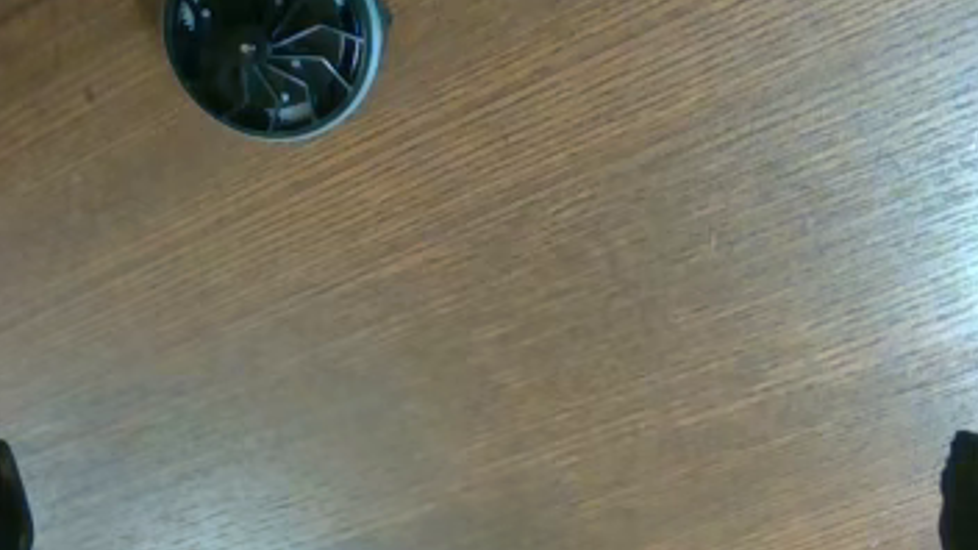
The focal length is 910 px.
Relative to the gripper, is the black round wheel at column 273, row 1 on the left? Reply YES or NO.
YES
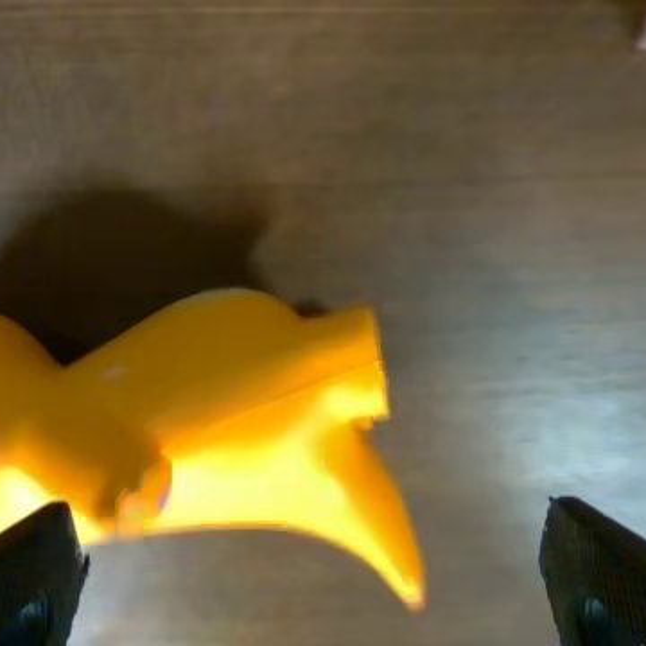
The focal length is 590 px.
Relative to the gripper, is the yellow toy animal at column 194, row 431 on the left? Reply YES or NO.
YES
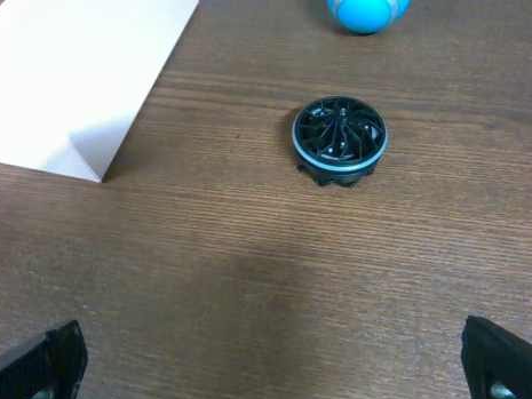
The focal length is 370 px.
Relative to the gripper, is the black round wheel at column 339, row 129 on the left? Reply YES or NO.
NO
